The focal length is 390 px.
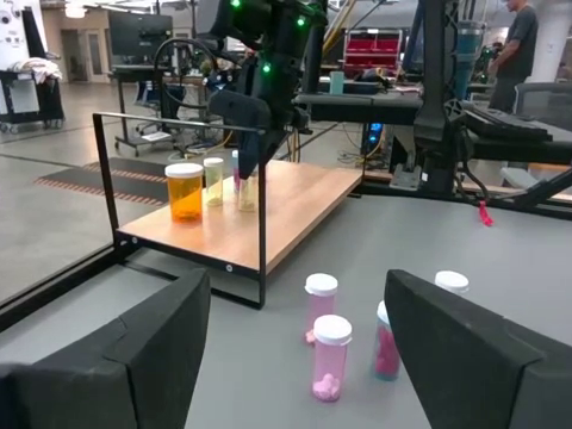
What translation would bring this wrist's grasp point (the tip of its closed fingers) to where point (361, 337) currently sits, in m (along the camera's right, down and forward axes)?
(0.069, 0.099, 0.265)

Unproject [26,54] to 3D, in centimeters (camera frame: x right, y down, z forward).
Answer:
(-261.5, -161.9, 373.0)

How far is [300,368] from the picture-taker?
33.4cm

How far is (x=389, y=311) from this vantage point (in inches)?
4.11

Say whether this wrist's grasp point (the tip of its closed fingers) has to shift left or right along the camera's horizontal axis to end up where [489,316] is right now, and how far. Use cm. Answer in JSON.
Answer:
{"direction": "right", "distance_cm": 3.6}

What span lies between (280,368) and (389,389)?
3.57 inches

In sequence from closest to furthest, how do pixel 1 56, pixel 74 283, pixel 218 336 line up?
pixel 218 336
pixel 74 283
pixel 1 56

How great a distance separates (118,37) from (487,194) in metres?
3.055

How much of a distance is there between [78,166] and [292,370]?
338.2 centimetres

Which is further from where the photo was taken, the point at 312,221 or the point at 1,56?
the point at 1,56

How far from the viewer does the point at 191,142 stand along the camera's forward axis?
3761mm

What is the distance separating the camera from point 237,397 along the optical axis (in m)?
0.303

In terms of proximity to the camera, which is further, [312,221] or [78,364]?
[312,221]

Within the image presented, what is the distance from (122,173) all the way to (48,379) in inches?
122.67

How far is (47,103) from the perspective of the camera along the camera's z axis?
3947 millimetres

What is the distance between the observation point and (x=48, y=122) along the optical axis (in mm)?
4018

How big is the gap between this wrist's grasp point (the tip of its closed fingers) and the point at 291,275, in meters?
0.367

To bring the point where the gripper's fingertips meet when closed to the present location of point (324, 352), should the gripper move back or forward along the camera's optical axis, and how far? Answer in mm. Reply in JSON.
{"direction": "forward", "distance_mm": 168}

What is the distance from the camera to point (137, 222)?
0.480 m

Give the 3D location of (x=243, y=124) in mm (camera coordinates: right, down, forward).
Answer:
(-46, -98, 418)

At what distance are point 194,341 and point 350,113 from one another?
95.8 cm

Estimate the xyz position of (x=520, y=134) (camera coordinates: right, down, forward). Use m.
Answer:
(0.546, -0.188, 0.928)

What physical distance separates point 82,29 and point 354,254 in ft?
16.344

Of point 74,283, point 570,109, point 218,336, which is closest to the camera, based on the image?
point 218,336

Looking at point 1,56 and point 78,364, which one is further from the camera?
point 1,56

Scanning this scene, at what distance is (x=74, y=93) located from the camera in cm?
453.2

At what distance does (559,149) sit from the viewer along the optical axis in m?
0.949
